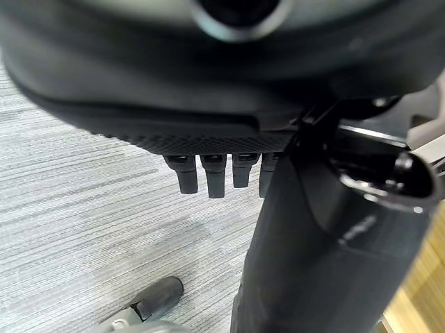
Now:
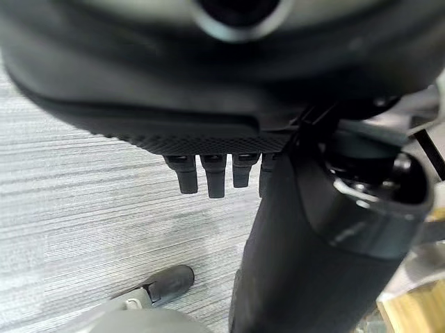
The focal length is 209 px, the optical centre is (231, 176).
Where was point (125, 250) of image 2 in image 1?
[106, 272]
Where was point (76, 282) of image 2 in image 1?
[59, 315]
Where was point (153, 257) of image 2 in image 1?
[137, 274]
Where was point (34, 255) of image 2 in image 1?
[7, 294]
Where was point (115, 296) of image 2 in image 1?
[102, 321]
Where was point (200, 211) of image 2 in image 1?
[180, 220]
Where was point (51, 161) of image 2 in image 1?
[10, 192]
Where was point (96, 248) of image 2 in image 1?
[75, 275]
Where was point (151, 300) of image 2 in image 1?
[141, 318]
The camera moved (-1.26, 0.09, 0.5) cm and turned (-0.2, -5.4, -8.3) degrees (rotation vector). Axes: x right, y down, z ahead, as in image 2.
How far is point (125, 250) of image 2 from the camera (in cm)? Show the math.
In image 1: (106, 272)
Lens distortion: small
Without the rotation = (106, 272) rotated by (0.2, 5.4, 8.3) degrees = (120, 250)
Disparity in x = 120 - 125 = -5 px, too small to triangulate
Estimated depth ~ 46.3 cm
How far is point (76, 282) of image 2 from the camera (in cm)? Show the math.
In image 1: (59, 315)
Lens distortion: small
Without the rotation = (59, 315) rotated by (0.2, 5.4, 8.3) degrees = (74, 281)
Disparity in x = 74 - 76 = -2 px, too small to triangulate
Estimated depth ~ 42.0 cm
